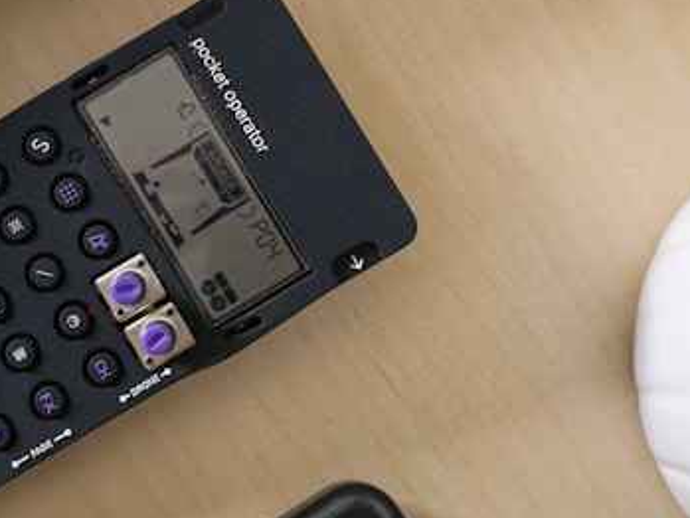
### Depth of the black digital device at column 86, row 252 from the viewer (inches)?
The camera is separated from the black digital device at column 86, row 252 by 16.8in.

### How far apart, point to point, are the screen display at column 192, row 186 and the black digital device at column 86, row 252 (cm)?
Measured in 3D, the distance from the screen display at column 192, row 186 to the black digital device at column 86, row 252 is 2.3cm.

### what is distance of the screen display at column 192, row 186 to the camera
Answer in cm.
In this image, the depth of the screen display at column 192, row 186 is roughly 42.5cm.

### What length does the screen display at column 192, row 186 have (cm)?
Tip to tip, the screen display at column 192, row 186 measures about 4.8cm.

